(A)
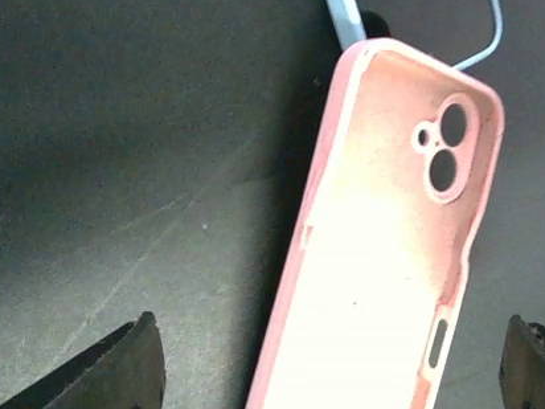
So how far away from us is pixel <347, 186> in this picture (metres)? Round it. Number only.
0.17
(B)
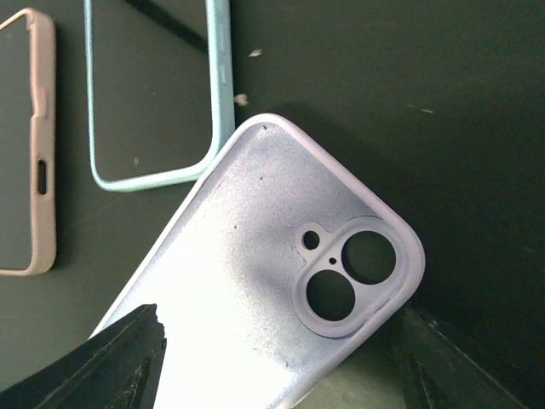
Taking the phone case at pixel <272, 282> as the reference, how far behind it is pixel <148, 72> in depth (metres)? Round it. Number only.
0.03
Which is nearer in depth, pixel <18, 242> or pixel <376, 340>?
pixel <376, 340>
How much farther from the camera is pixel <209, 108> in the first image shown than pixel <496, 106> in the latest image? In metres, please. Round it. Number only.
0.07
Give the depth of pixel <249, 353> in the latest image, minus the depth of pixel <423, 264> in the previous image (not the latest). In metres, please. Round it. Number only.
-0.07
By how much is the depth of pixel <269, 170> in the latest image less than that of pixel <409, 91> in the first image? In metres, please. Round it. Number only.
0.06
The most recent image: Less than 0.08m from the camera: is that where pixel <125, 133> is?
no
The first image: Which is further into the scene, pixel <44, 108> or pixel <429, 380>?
pixel <429, 380>
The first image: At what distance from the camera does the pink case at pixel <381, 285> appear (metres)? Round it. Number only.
0.18
